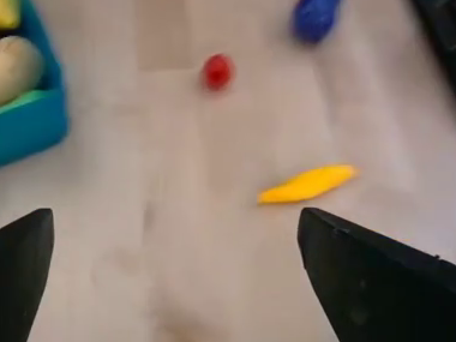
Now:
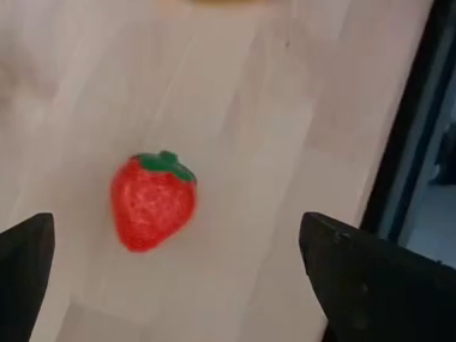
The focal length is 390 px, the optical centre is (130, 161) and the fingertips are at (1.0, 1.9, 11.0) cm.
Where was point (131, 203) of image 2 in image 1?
out of view
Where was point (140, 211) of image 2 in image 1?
out of view
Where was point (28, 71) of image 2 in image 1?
[196, 326]
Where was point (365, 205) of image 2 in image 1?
out of view
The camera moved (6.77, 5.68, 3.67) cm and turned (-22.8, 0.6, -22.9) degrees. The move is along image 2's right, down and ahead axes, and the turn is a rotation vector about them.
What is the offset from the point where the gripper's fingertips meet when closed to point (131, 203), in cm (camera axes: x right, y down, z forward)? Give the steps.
In image 1: out of view, so can't triangulate
Depth by eye ≈ 17.5 cm
Right of the camera = (x - centre x) × depth / focal length = (131 - 130) × 17.5 / 390 = 0.0 cm
Down from the camera = (y - centre y) × depth / focal length = (203 - 161) × 17.5 / 390 = 1.9 cm
From the fingertips = (right, down, depth) - fingertips = (0.0, 1.9, 17.5) - (1.0, 1.9, 11.0) = (-1.0, 0.0, 6.5) cm
Between the fingers? no
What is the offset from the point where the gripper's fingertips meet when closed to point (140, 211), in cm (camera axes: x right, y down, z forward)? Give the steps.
In image 1: out of view, so can't triangulate
Depth by eye ≈ 17.4 cm
Right of the camera = (x - centre x) × depth / focal length = (140 - 130) × 17.4 / 390 = 0.4 cm
Down from the camera = (y - centre y) × depth / focal length = (211 - 161) × 17.4 / 390 = 2.2 cm
From the fingertips = (right, down, depth) - fingertips = (0.4, 2.2, 17.4) - (1.0, 1.9, 11.0) = (-0.6, 0.3, 6.4) cm
Between the fingers? no
